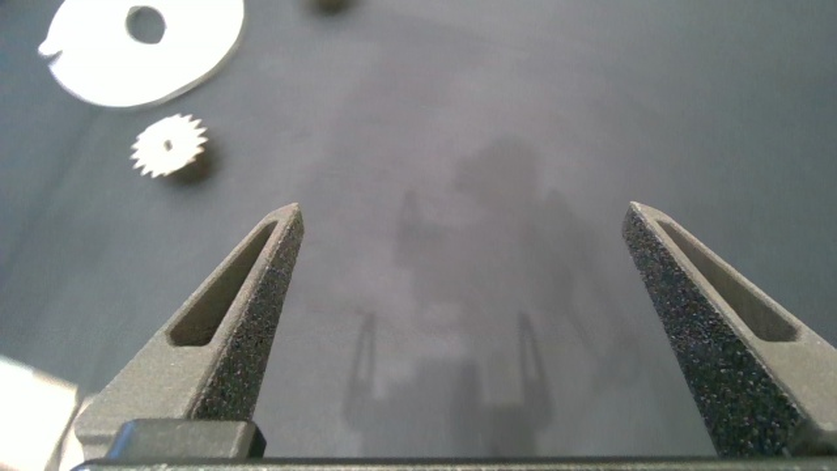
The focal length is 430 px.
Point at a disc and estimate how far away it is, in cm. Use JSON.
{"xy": [196, 59], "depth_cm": 32.8}
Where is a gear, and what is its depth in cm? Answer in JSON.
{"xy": [171, 144], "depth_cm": 29.5}
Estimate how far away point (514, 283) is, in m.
0.284
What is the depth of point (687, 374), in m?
0.095
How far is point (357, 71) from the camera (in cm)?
32.7
